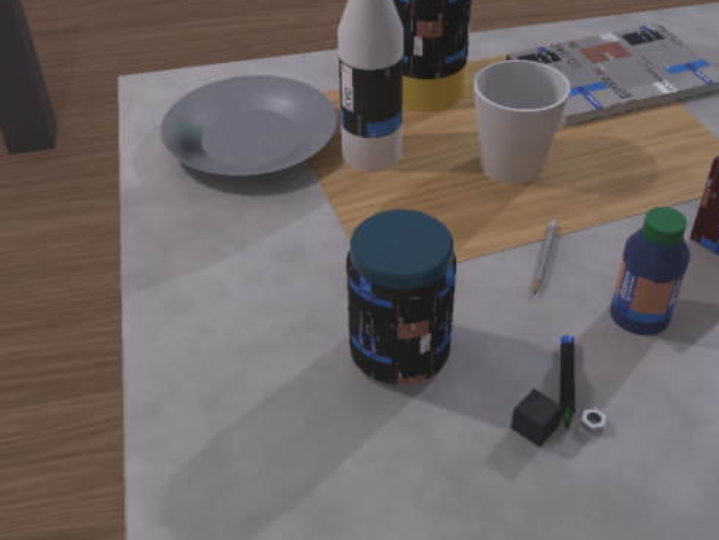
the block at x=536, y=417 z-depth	638 mm
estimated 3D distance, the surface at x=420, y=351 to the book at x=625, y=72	492 mm
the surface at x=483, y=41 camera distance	1069 mm
